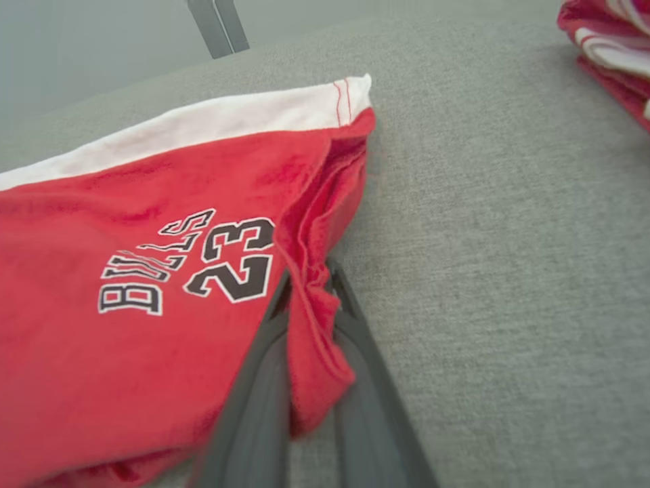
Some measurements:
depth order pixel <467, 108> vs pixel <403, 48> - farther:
Pixel <403, 48>.
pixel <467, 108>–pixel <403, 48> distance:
3.3 inches.
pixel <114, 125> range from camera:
10.1 inches.
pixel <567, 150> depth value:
5.6 inches.
